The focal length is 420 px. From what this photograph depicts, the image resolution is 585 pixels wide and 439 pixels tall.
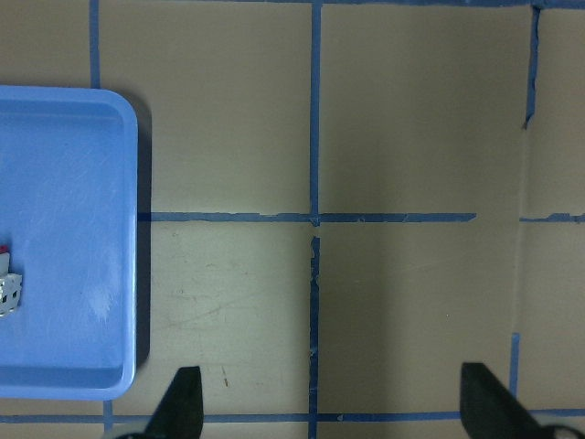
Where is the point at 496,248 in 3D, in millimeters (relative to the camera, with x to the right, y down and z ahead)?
(233, 31, 491)

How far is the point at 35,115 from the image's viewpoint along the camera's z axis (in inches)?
17.97

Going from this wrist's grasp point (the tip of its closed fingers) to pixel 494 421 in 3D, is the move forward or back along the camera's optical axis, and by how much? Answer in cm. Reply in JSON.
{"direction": "back", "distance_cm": 4.1}

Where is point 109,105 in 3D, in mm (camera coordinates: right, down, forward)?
(-190, -118, 433)

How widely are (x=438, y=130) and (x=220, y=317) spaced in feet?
1.067

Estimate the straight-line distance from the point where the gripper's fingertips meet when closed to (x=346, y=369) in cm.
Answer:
36.1

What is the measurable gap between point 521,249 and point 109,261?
1.544ft

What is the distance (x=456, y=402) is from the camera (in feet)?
1.664

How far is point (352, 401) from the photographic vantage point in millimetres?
502

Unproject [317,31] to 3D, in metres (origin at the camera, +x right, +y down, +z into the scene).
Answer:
(0.024, -0.206, 0.460)

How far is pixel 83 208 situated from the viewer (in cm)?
46.7

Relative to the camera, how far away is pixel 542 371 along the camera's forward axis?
19.98 inches

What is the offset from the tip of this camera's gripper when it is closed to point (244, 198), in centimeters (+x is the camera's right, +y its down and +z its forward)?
(-6.9, -8.2, 31.5)

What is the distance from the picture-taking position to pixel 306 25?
0.459 m

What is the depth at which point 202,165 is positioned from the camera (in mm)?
470

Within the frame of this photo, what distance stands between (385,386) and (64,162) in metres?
0.444

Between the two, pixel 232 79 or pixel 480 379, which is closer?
pixel 480 379

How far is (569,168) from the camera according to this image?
485mm

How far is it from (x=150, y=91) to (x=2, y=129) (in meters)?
0.165

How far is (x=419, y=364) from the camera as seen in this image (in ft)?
1.642

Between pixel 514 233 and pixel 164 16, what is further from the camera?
pixel 514 233

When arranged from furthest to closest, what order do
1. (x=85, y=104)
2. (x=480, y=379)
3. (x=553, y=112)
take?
(x=553, y=112) > (x=85, y=104) > (x=480, y=379)

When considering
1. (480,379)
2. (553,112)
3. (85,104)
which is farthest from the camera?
(553,112)

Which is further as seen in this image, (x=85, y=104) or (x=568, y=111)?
(x=568, y=111)

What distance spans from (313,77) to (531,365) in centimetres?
42.4

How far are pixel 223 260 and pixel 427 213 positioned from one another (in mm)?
238

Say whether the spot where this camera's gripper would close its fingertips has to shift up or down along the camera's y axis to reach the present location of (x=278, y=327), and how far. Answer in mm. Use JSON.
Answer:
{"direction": "down", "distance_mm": 66}
